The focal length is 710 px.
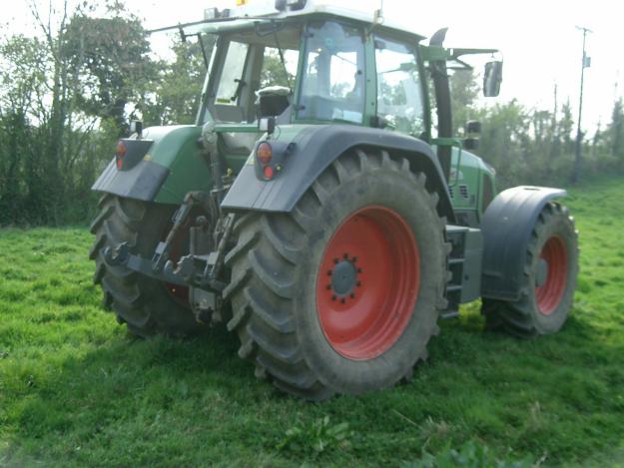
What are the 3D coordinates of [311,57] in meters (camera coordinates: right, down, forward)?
(-0.01, -1.13, 4.52)

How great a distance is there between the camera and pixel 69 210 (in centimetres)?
1350

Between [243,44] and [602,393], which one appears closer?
[602,393]

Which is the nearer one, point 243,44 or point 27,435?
point 27,435

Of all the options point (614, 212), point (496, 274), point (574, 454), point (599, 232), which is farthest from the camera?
point (614, 212)

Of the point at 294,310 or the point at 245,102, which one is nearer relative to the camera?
the point at 294,310

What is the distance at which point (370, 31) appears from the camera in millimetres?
4664

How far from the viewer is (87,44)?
16.7 metres

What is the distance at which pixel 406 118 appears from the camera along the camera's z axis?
521 cm

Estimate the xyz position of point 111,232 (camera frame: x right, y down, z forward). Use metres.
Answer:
(-1.34, -0.01, 4.71)

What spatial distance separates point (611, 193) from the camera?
24062 mm

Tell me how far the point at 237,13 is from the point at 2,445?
10.2 feet

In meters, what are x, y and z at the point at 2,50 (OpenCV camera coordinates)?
(-6.03, -3.58, 13.73)

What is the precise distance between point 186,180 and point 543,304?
10.7 ft

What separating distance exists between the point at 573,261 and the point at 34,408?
14.7 feet

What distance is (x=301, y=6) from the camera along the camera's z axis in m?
4.34

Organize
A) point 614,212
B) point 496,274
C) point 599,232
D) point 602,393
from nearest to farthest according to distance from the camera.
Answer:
point 602,393 → point 496,274 → point 599,232 → point 614,212

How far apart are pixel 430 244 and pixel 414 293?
1.07 feet

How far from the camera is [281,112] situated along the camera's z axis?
4.72 m

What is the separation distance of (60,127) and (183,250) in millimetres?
9894

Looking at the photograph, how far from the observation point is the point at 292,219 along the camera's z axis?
12.1 feet

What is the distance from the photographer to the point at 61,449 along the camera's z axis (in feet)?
10.7

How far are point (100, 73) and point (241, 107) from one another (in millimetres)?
17993
